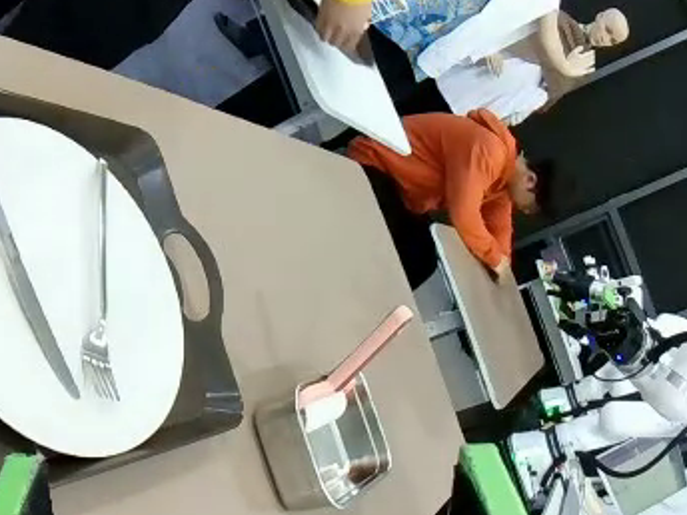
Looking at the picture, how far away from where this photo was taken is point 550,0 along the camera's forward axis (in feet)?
6.432

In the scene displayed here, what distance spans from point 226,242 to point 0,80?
0.307 metres

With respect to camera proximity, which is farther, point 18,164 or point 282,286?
point 282,286

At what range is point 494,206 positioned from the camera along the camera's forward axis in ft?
8.720

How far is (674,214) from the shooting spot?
4427mm

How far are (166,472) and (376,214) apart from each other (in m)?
0.815

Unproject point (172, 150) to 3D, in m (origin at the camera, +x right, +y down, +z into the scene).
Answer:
(-0.177, -0.112, 0.737)

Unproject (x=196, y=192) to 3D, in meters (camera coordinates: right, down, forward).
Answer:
(-0.153, -0.069, 0.748)

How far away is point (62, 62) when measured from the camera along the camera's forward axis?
61.3 cm

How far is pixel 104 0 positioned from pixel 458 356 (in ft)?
5.631

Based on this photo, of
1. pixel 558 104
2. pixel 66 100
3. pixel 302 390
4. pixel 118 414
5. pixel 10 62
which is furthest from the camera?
pixel 558 104

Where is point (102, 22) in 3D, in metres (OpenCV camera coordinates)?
(-0.351, -0.354, 1.001)

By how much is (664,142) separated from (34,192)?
4.612m

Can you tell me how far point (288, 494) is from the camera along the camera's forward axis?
2.136 ft

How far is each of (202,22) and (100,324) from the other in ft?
8.889

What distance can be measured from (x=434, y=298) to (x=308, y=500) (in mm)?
1869

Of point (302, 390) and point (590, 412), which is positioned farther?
point (590, 412)

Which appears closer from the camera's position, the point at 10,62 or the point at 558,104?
the point at 10,62

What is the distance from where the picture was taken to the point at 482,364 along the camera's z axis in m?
2.131

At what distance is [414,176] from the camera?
8.355 ft

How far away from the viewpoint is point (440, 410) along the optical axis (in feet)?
3.936

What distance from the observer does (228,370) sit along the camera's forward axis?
631mm

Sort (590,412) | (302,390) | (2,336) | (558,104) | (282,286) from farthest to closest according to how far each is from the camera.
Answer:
(558,104), (590,412), (282,286), (302,390), (2,336)
